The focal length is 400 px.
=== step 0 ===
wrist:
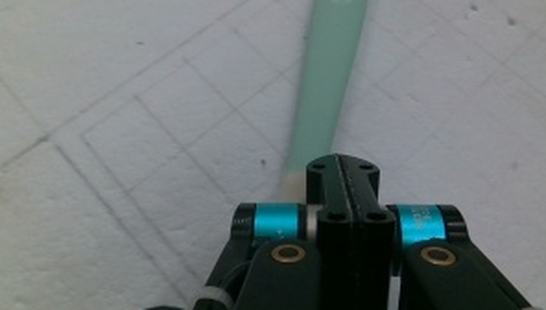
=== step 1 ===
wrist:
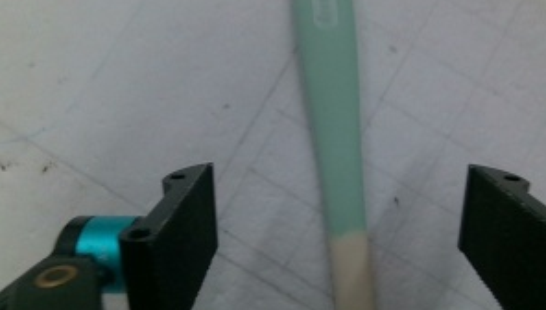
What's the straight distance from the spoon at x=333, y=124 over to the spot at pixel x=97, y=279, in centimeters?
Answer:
approximately 8.0 cm
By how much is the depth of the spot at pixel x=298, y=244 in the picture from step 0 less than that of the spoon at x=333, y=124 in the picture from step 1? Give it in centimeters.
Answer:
5.1 cm
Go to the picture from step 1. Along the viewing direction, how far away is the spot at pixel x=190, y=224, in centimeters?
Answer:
approximately 8.0 cm
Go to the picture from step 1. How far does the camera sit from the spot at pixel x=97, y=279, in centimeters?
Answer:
approximately 6.3 cm
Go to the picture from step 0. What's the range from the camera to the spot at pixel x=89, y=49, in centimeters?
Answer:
approximately 13.6 cm
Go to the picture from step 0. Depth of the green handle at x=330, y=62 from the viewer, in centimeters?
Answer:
approximately 13.3 cm
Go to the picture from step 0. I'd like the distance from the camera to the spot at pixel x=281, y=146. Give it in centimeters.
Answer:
approximately 12.0 cm
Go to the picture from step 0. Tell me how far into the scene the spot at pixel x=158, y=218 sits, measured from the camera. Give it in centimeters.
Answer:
approximately 11.1 cm
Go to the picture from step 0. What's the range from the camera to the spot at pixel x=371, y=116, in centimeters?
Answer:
approximately 12.4 cm
